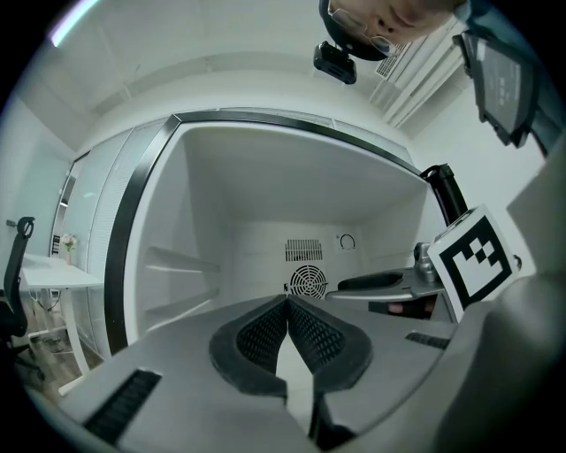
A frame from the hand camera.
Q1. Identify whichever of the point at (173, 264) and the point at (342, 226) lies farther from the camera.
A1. The point at (342, 226) lies farther out.

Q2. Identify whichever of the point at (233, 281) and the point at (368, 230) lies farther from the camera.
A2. The point at (368, 230) lies farther out.

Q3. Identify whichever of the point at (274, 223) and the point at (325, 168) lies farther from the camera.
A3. The point at (274, 223) lies farther out.

